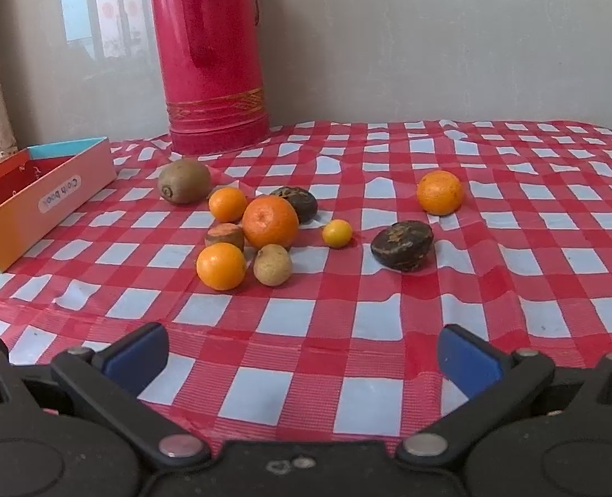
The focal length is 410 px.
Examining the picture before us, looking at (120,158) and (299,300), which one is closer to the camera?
(299,300)

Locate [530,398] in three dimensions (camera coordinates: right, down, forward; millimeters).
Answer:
(44, 30, 70)

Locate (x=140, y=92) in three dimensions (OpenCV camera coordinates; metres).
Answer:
(-0.299, -0.278, 0.669)

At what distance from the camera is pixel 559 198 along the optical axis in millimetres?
346

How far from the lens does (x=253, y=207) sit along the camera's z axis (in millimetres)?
304

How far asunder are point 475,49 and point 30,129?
0.892m

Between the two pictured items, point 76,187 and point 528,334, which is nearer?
point 528,334

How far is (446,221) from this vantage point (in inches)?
12.74

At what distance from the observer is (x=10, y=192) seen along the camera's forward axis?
0.476 meters

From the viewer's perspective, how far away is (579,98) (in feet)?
1.789

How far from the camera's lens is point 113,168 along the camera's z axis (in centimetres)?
49.8

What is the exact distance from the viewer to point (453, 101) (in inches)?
23.42

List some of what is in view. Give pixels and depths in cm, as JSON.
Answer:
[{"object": "brown kiwi", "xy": [182, 181], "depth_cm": 39.0}, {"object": "tall red thermos", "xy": [210, 29], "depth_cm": 46.0}, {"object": "small yellow fruit", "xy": [337, 234], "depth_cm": 30.3}, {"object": "dark fruit", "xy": [401, 247], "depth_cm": 26.3}]

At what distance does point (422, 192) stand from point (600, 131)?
44.3 centimetres

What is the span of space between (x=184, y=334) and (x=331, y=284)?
10.0cm

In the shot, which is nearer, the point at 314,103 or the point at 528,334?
the point at 528,334

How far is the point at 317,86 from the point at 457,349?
1.910 feet

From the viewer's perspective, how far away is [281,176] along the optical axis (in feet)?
1.471
